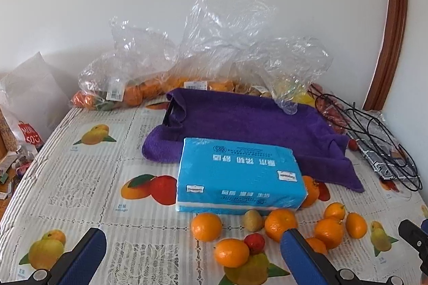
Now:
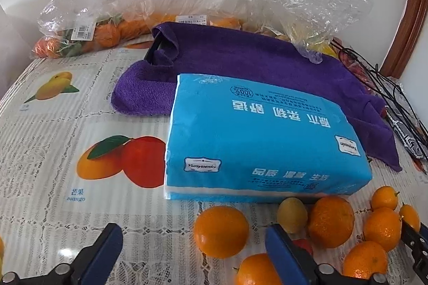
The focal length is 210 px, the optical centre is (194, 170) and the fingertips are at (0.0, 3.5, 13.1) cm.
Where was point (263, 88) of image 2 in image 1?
[234, 145]
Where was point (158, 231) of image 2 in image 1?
[172, 228]
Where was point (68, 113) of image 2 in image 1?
[110, 157]
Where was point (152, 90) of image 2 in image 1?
[168, 146]
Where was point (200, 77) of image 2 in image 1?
[196, 141]
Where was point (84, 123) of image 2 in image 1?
[123, 165]
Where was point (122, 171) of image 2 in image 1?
[150, 195]
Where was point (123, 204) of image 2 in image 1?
[151, 213]
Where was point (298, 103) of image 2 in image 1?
[255, 153]
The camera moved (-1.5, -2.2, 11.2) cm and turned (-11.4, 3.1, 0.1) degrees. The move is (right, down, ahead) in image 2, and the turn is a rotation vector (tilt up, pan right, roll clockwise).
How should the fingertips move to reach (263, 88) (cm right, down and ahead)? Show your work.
Same point in image 1: (234, 145)
Lens distortion: too large to triangulate
Estimated depth ≈ 14.3 cm
Right of the camera ≈ 5.2 cm
Down from the camera ≈ -6.2 cm
From the fingertips = (right, down, depth) - fingertips = (5.2, -6.2, 14.3) - (0.0, 3.5, 13.1) = (5.2, -9.7, 1.2) cm
Between the fingers? no
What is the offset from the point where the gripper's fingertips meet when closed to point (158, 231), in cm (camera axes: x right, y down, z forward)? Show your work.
Same point in image 1: (172, 228)
Lens distortion: small
With the camera's turn undone = (172, 228) rotated by (11.4, -3.1, -0.1) degrees = (161, 185)
Parallax in y = 185 - 231 = -46 px
Pixels from centre = 185 - 170 = 15 px
Depth = (focal length * move down - pixels from centre * move ahead) / parallax = (210 * (-2.2) - 15 * 11.2) / (-46) = (-462 - 168) / (-46) = -630 / (-46) = 13.7 cm
Right of the camera ≈ -2.4 cm
Down from the camera ≈ 4.2 cm
From the fingertips = (right, down, depth) - fingertips = (-2.4, 4.2, 13.7) - (0.0, 3.5, 13.1) = (-2.4, 0.7, 0.6) cm
Between the fingers? maybe
